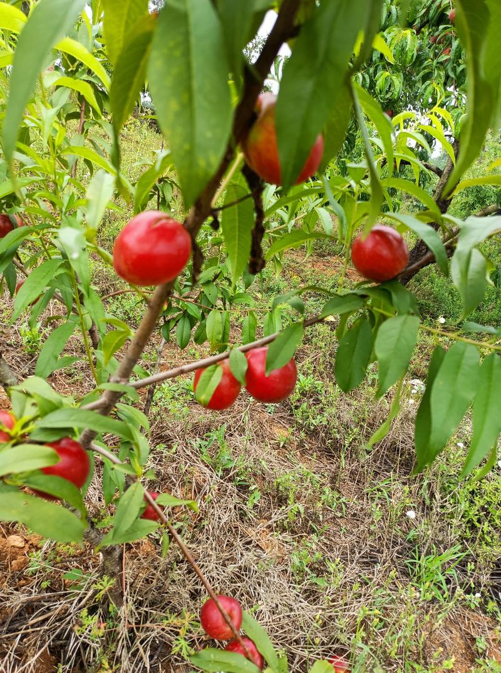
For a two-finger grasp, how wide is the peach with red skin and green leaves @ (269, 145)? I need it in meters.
~0.050 m
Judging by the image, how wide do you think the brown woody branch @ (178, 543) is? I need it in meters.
~0.006 m
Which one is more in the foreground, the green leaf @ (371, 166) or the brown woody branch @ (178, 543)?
the green leaf
